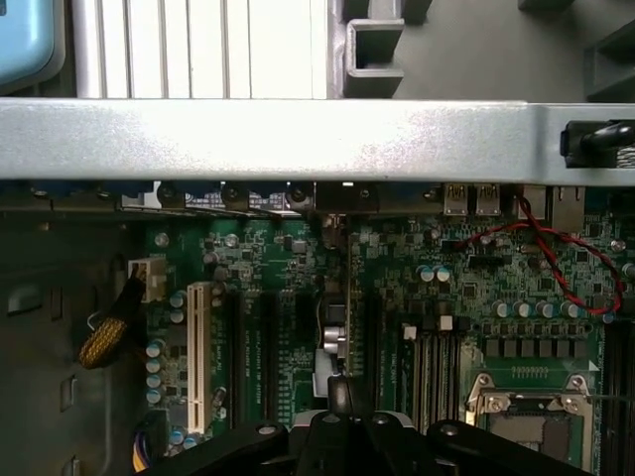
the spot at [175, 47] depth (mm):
243
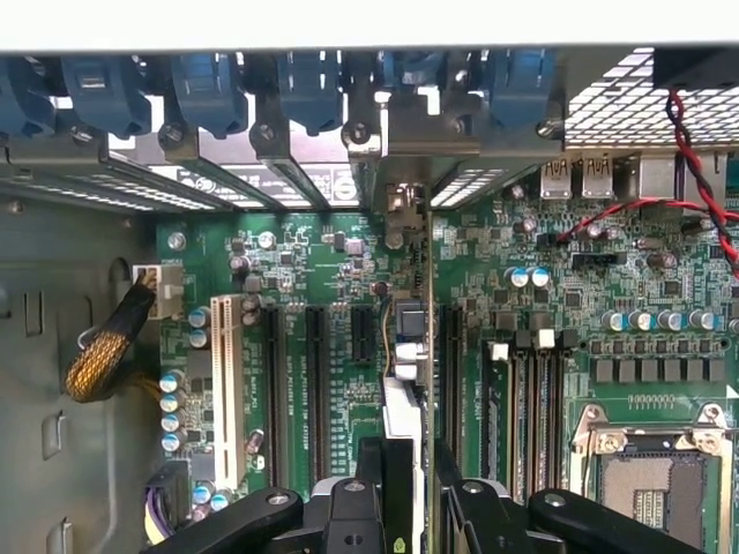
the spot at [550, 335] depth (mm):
193
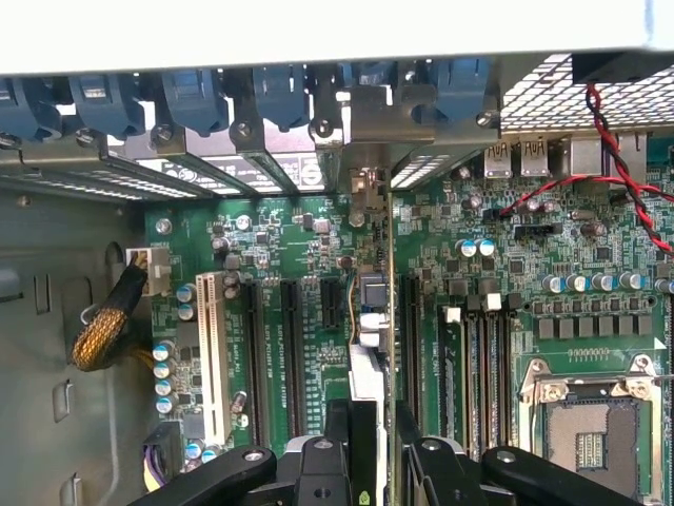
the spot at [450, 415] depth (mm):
219
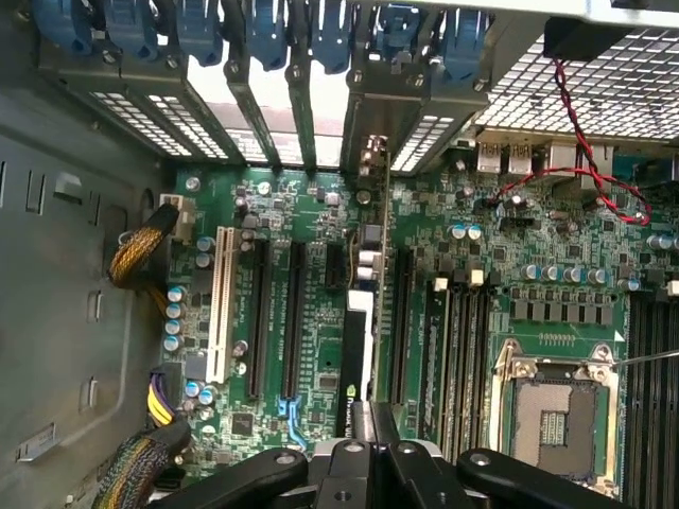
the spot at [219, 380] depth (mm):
225
